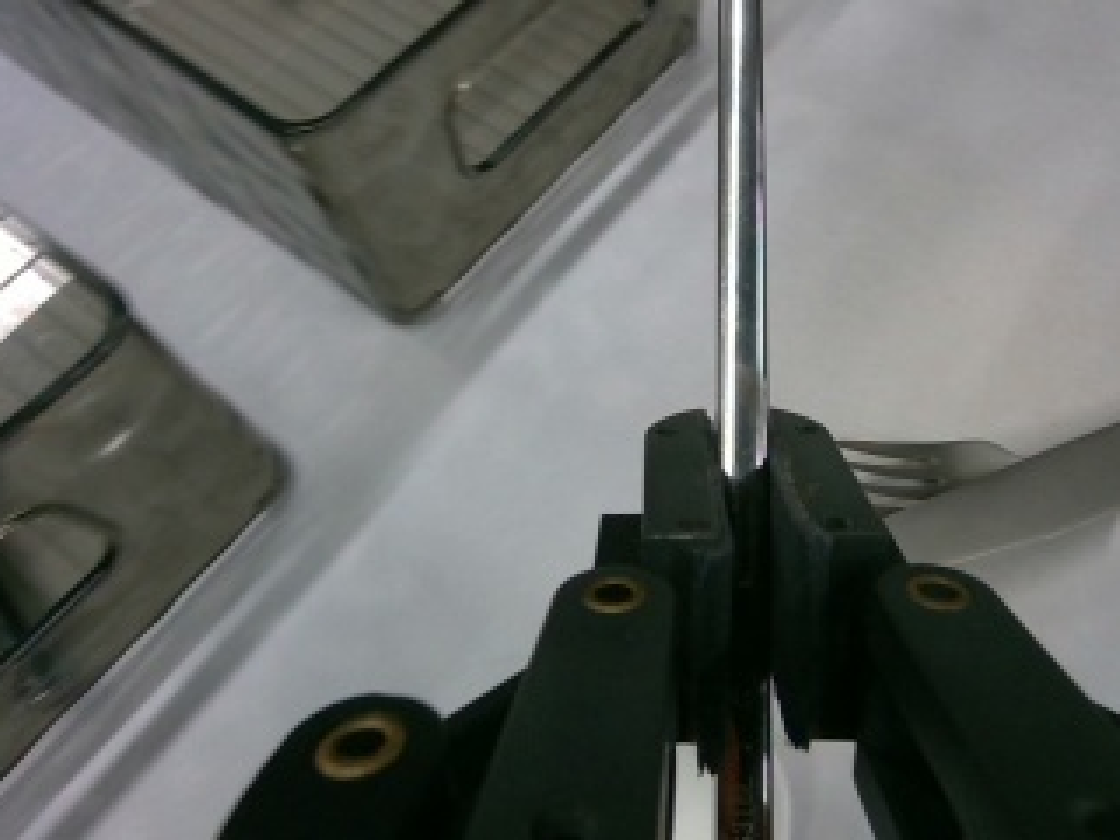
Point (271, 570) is 0 mm above the work surface.
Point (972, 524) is 19 mm above the work surface.
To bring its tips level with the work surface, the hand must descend 85 mm.
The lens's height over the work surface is 192 mm.
